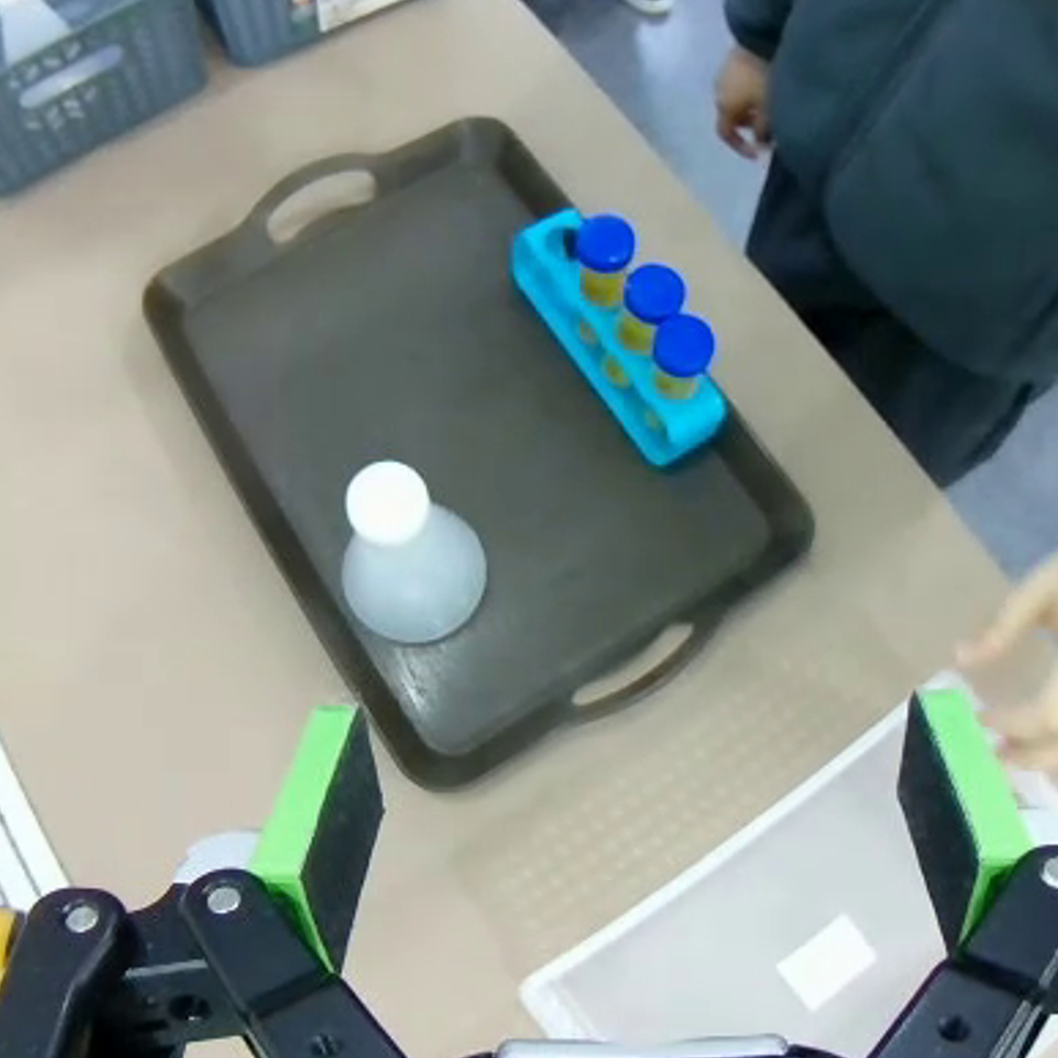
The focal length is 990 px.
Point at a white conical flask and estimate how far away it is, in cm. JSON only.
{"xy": [414, 559], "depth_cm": 48.6}
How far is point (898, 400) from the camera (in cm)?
80.9
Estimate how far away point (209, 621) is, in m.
0.556
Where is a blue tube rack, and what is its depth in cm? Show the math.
Position in the image: (668, 427)
Endpoints: (531, 225), (699, 447)
Size in the image = sqrt((699 - 531)^2 + (447 - 225)^2) = 278 px
Actual size: about 17.5 cm
Depth = focal length * actual size / size in the image = 990 * 17.5 / 278 = 62.3 cm
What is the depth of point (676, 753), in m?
0.557
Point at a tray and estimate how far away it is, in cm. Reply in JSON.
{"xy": [340, 332], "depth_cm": 63.6}
